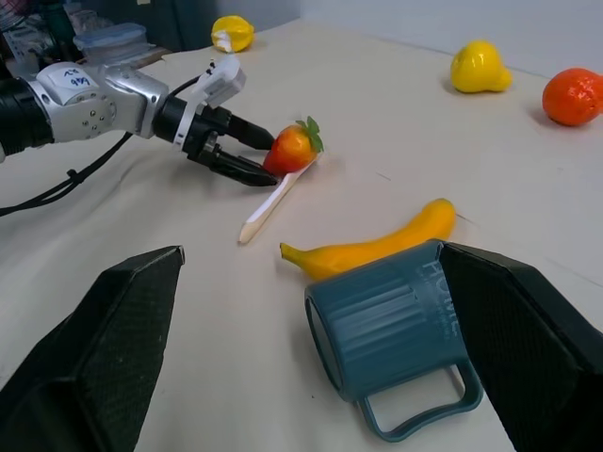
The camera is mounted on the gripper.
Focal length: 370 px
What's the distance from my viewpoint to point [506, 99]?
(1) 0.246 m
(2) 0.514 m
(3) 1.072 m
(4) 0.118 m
2
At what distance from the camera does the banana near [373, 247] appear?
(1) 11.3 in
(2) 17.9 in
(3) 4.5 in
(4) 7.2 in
1
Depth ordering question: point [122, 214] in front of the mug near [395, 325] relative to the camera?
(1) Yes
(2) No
2
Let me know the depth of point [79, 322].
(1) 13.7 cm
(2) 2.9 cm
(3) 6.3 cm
3
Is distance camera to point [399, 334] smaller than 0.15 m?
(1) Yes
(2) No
2
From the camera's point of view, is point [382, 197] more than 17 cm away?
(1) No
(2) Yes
2
